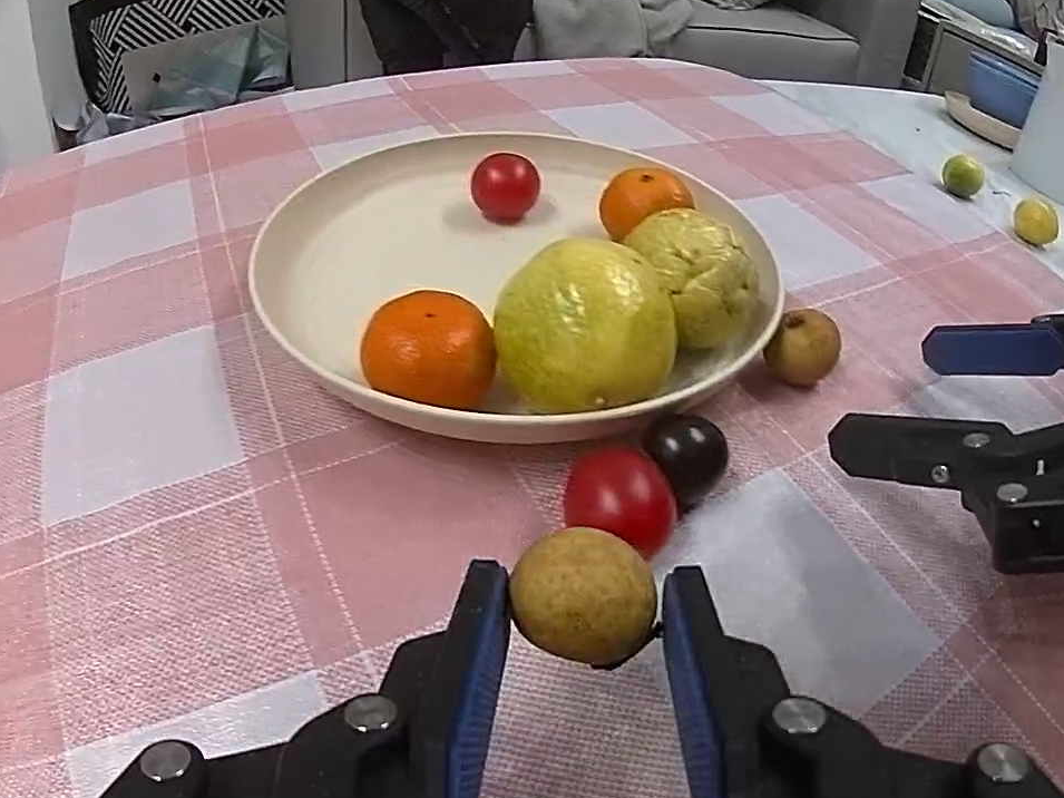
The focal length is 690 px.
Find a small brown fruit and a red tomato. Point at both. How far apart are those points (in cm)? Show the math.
Small brown fruit: pixel (803, 349), depth: about 22.6 cm
Red tomato: pixel (617, 489), depth: about 16.7 cm
Offset in the image plane: about 7.8 cm
Depth offset = 22.6 - 16.7 = 5.9 cm
Total distance = sqrt(offset in the image plane^2 + depth offset^2) = sqrt(7.8^2 + 5.9^2) = 9.8 cm
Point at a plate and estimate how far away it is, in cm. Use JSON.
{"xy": [389, 223], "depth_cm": 28.2}
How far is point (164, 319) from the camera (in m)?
0.232
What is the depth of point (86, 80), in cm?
112.8
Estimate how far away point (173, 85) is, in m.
1.284
